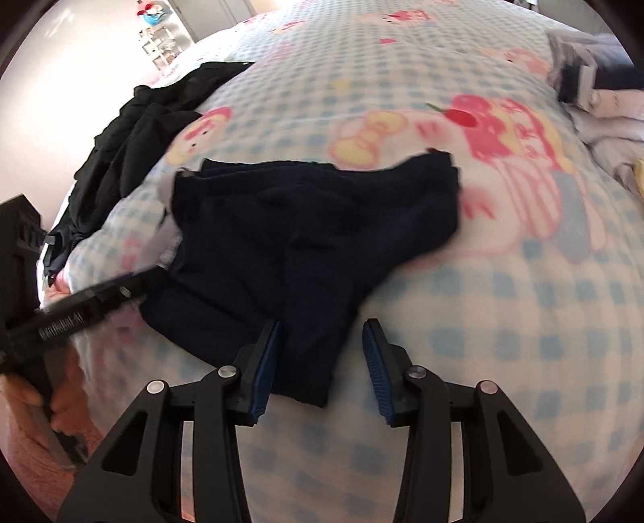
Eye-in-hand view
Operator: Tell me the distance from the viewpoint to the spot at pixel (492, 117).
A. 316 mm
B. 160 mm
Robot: B
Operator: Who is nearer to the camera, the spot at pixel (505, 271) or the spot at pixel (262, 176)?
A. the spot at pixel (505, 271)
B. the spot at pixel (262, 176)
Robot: A
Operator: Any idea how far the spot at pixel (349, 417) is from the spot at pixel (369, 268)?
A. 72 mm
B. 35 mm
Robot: A
